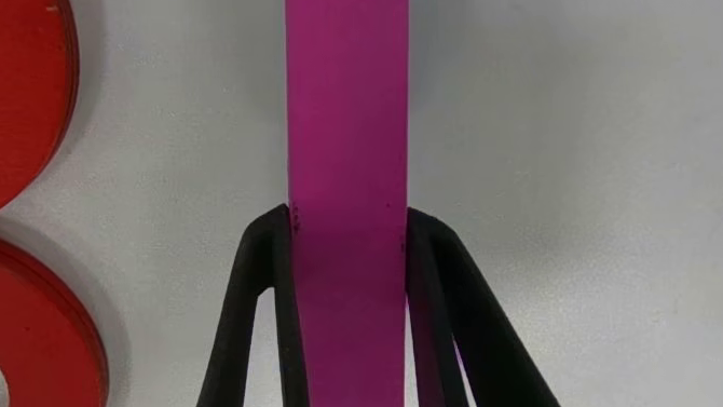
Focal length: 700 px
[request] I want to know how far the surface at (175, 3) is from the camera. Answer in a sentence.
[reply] The estimated depth of the surface at (175, 3) from the camera is 0.128 m.
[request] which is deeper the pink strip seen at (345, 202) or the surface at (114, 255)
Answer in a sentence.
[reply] As for the pink strip seen at (345, 202) and the surface at (114, 255), the farther away is the surface at (114, 255).
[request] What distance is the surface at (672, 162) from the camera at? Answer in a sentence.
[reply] In camera coordinates, the surface at (672, 162) has a depth of 0.149 m.
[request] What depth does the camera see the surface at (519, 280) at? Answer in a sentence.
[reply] The surface at (519, 280) has a depth from the camera of 0.154 m.
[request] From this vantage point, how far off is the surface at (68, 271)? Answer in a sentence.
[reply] The distance from the camera to the surface at (68, 271) comes out to 0.142 m.
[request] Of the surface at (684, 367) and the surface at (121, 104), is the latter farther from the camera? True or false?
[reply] false
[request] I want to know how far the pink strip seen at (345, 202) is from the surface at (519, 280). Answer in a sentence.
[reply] The actual distance between the pink strip seen at (345, 202) and the surface at (519, 280) is close to 0.056 m.
